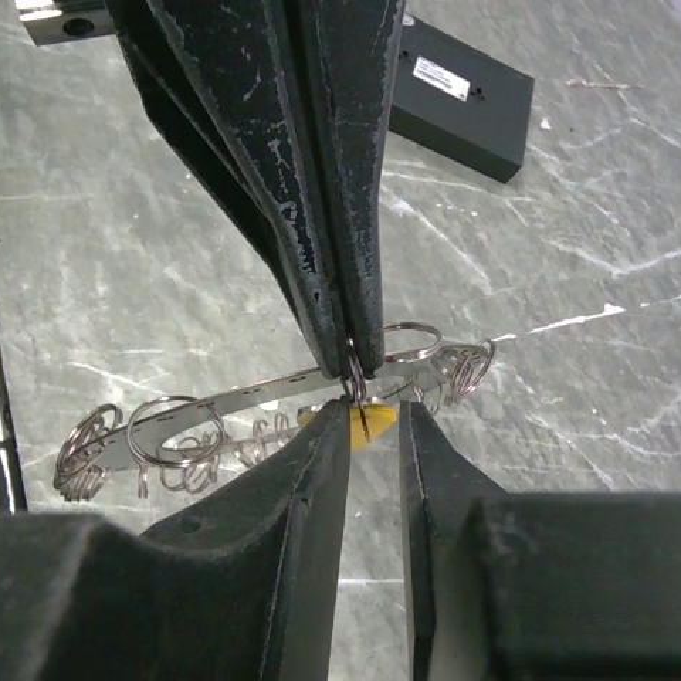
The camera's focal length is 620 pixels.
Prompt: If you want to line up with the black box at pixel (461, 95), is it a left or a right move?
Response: Right

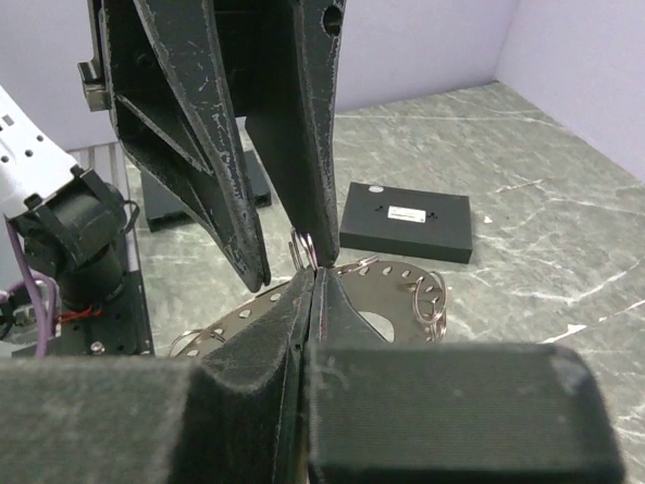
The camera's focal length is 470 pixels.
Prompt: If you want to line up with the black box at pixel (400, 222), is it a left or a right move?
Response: Right

